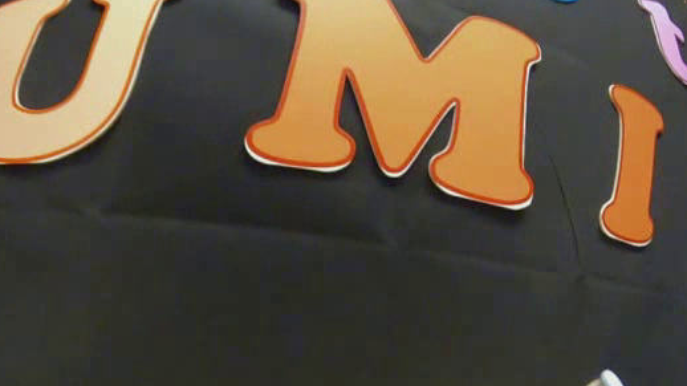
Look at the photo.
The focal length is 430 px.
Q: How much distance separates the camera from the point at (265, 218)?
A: Estimated at 48.1 cm.
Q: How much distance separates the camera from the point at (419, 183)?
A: Estimated at 52.9 cm.
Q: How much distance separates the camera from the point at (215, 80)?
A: Estimated at 48.2 cm.
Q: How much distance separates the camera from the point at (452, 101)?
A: Estimated at 54.7 cm.
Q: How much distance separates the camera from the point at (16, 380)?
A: Estimated at 38.0 cm.
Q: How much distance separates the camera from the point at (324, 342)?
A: Estimated at 48.3 cm.
